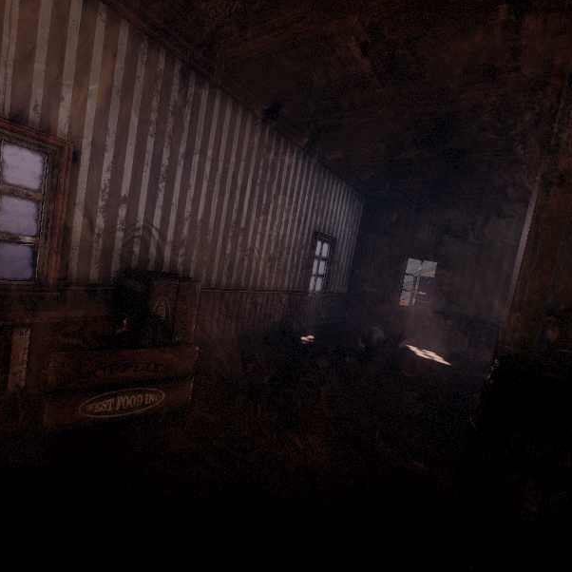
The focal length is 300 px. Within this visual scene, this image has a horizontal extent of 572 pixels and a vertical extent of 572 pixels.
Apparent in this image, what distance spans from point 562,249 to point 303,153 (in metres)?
4.71

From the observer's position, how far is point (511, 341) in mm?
2902

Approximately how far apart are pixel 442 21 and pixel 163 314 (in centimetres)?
394

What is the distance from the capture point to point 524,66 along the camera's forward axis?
3.20 meters

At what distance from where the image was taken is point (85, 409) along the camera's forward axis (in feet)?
7.41

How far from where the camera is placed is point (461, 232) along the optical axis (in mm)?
7524

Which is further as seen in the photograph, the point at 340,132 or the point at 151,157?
the point at 340,132

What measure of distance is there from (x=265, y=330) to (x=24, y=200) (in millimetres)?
11880

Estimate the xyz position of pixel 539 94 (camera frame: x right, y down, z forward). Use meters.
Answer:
(2.98, -2.26, 3.59)

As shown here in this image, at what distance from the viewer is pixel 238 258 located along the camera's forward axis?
5.29 meters

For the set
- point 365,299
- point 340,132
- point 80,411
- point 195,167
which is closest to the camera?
point 80,411

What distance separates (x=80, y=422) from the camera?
2253mm

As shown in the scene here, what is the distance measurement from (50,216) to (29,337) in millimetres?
1255

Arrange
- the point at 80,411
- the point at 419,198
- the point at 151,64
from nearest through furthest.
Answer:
1. the point at 80,411
2. the point at 151,64
3. the point at 419,198

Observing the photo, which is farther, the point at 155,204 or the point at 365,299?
the point at 365,299

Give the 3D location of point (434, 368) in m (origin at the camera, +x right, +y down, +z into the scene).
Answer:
(2.81, 1.55, 5.76)

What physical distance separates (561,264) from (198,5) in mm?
4340

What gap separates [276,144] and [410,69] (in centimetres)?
255

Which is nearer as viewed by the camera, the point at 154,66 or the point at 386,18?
the point at 386,18

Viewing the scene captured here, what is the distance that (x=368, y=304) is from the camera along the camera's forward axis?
878cm

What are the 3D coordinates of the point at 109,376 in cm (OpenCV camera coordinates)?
(-135, 70, 233)

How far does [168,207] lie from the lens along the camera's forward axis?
405 cm

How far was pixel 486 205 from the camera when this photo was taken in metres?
7.23
